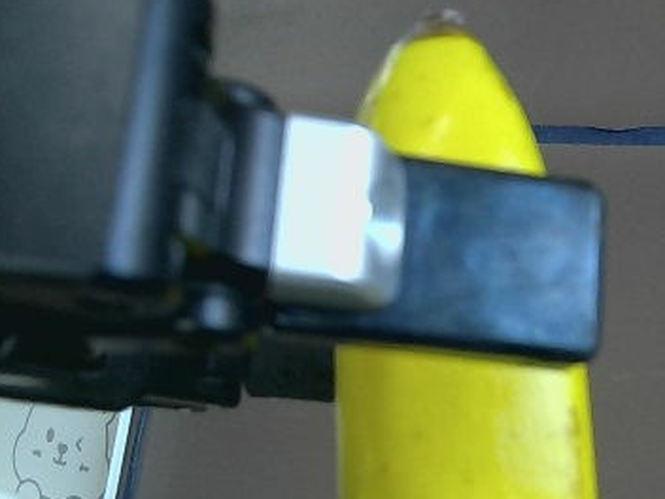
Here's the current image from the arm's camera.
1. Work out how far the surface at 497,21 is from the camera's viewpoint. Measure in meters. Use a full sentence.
The surface at 497,21 appears at a camera distance of 0.500 meters.
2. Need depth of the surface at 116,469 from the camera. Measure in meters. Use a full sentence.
The camera sees the surface at 116,469 at a depth of 0.607 meters.
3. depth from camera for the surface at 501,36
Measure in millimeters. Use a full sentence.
The distance between the lens and the surface at 501,36 is 496 millimeters.
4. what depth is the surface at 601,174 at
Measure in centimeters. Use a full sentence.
The surface at 601,174 lies at roughly 44.3 centimeters from the camera.
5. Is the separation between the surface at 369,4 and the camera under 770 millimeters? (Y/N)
Y
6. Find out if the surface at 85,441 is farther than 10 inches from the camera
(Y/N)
Y
